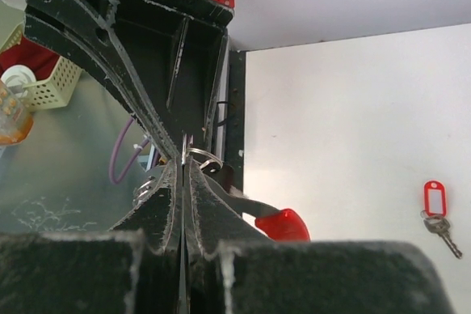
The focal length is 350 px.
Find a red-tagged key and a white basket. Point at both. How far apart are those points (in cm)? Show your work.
Red-tagged key: pixel (435, 191), depth ~ 44.0 cm
White basket: pixel (49, 92), depth ~ 72.7 cm
Gap in the image plane ~ 62.3 cm
Depth gap = 72.7 - 44.0 = 28.7 cm
Straight-line distance = sqrt(gap in the image plane**2 + depth gap**2) = sqrt(62.3**2 + 28.7**2) = 68.6 cm
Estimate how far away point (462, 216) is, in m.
0.425
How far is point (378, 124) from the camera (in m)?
0.540
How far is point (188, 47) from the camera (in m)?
0.188
